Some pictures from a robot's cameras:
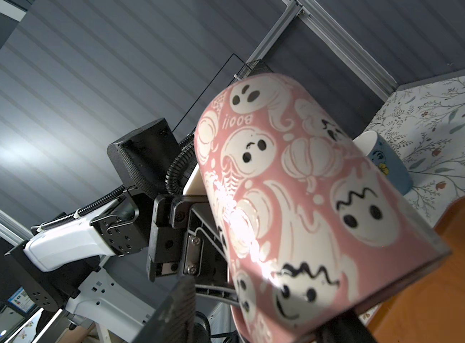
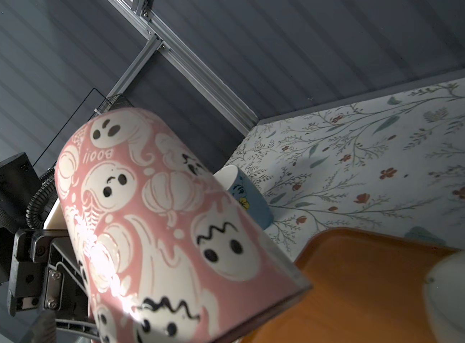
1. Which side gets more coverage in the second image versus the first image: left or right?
right
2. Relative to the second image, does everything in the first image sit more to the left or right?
right
